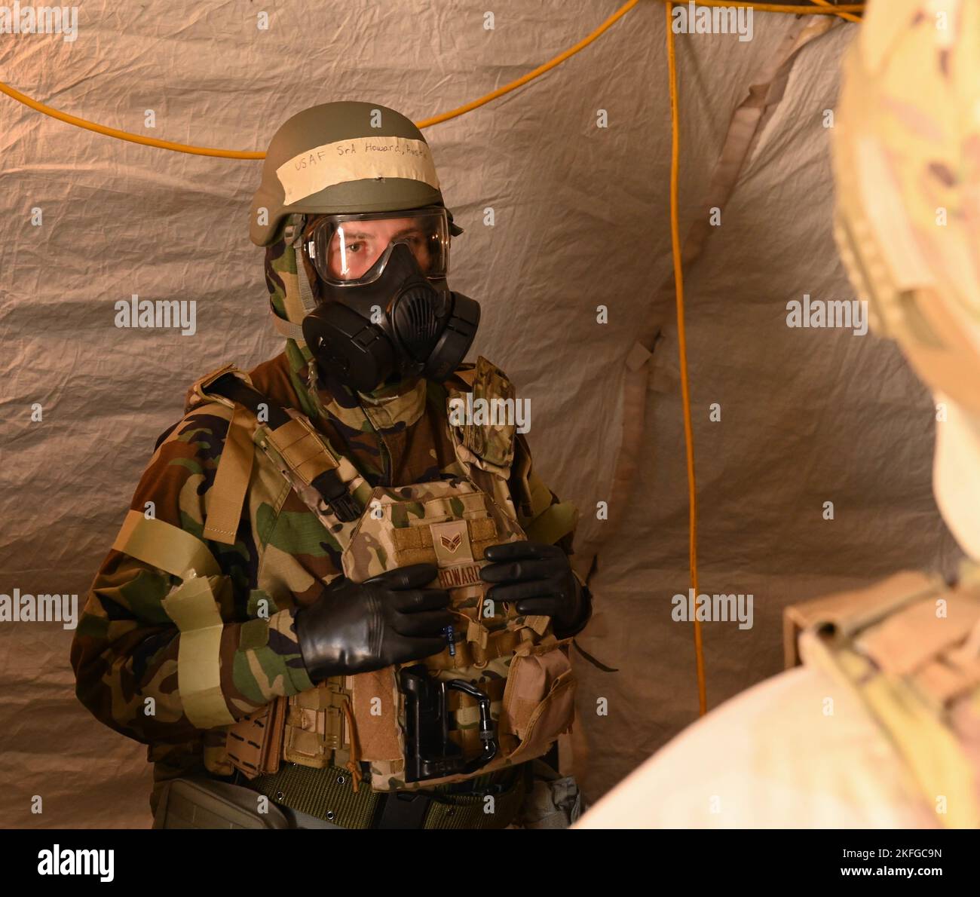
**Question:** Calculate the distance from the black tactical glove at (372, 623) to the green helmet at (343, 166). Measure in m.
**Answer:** 0.59

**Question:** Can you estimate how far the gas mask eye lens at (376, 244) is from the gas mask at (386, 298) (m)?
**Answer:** 0.08

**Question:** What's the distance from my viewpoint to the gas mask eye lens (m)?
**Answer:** 2.31

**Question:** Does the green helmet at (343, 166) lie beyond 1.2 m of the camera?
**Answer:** Yes.

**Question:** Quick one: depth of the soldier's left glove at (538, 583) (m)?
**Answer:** 2.32

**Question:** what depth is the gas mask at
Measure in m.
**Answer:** 2.29

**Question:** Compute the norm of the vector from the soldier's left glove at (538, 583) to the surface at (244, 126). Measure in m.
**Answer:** 0.82

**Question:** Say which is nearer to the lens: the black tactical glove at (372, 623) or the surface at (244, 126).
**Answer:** black tactical glove at (372, 623)

